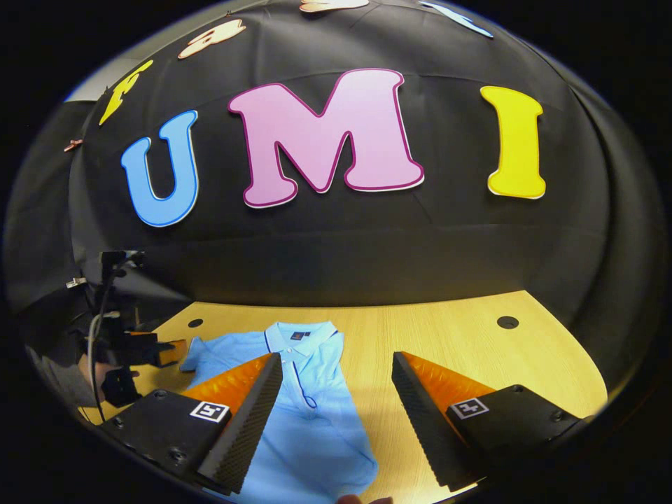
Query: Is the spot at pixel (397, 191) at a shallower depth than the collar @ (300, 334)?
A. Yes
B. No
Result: A. Yes
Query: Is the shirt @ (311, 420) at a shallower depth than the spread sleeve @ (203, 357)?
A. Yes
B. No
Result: A. Yes
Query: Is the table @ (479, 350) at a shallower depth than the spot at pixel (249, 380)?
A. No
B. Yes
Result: A. No
